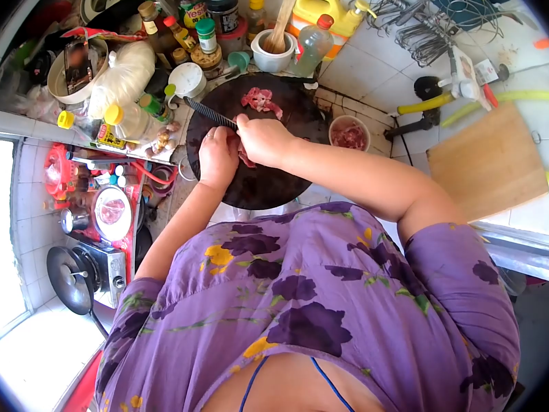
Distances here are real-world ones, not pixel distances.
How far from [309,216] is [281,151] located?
116 millimetres

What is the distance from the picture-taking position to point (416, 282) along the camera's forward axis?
0.151 metres

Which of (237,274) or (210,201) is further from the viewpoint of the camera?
(210,201)

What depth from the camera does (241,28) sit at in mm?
353

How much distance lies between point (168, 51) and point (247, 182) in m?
0.376

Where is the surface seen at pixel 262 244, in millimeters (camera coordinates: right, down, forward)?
(-14, 46, 250)

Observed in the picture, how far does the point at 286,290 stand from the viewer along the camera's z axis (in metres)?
0.184

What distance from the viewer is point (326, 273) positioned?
182mm

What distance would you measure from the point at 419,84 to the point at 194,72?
63.1cm

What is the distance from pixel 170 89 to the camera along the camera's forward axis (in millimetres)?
371

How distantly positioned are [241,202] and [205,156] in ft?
0.423

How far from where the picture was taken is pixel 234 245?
0.772 feet

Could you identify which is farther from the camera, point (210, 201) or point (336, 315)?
point (210, 201)

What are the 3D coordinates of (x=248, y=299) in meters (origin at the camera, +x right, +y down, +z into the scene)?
(-0.024, 0.086, 0.181)

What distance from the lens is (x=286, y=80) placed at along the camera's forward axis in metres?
0.478

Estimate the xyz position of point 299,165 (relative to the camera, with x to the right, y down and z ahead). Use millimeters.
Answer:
(39, -62, 316)

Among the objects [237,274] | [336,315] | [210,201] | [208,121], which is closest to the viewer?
[336,315]

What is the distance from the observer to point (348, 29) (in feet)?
1.038

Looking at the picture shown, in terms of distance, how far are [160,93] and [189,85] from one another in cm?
6.9

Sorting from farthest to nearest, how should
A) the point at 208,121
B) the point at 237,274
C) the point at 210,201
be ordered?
the point at 208,121
the point at 210,201
the point at 237,274

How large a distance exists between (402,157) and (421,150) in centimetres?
14.1

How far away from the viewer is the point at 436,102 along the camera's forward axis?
0.305 meters
